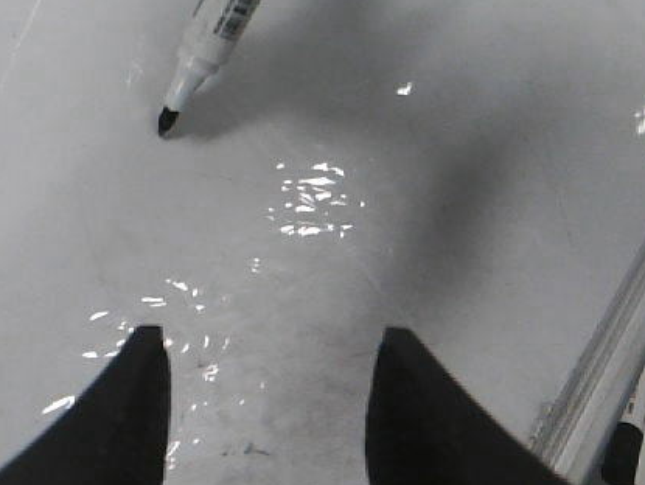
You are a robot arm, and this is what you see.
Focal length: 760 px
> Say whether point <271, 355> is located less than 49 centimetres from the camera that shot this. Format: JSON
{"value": true}
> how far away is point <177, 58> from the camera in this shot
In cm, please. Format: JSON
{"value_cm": 23}
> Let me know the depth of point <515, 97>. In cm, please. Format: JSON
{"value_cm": 31}
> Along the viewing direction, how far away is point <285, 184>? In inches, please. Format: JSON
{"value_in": 9}
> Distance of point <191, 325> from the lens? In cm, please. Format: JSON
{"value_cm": 21}
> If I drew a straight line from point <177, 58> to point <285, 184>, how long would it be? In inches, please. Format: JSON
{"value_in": 2}
